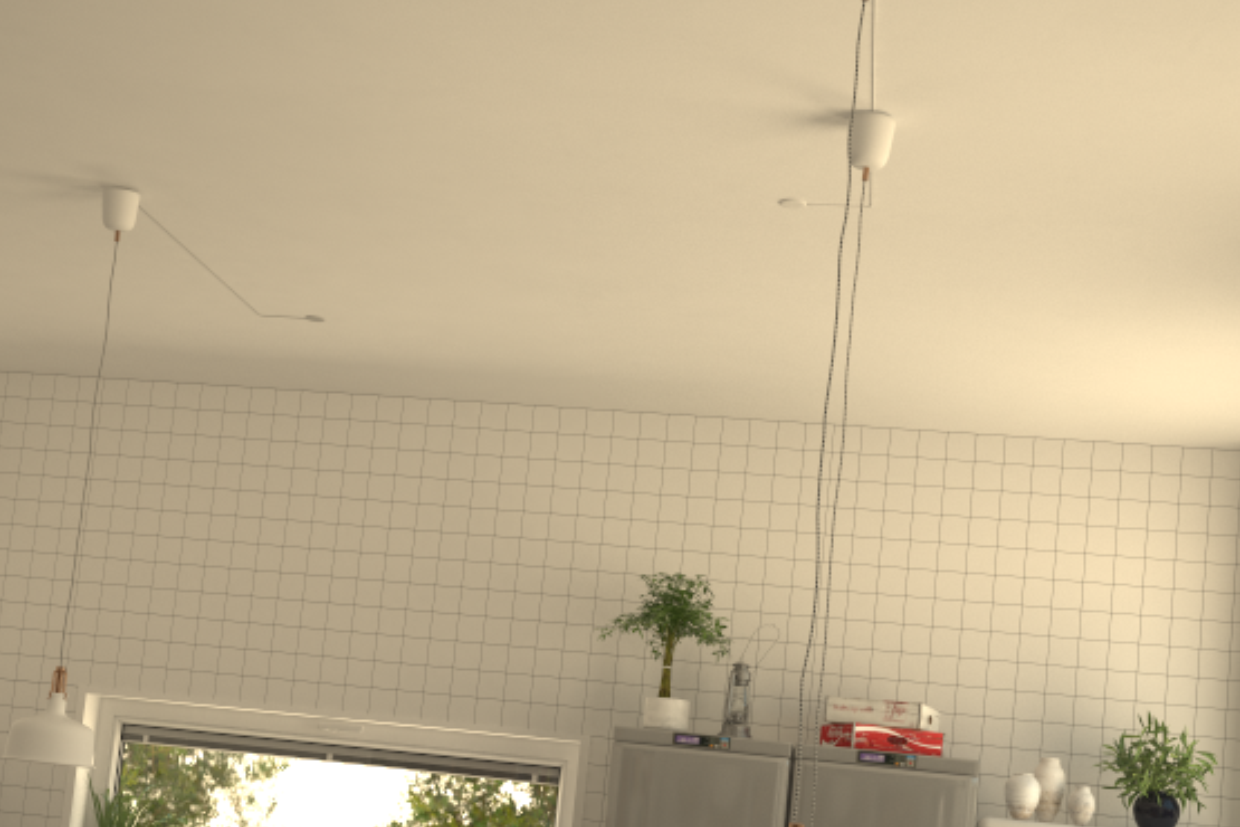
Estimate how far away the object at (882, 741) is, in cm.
642.6
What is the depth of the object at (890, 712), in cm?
643.9
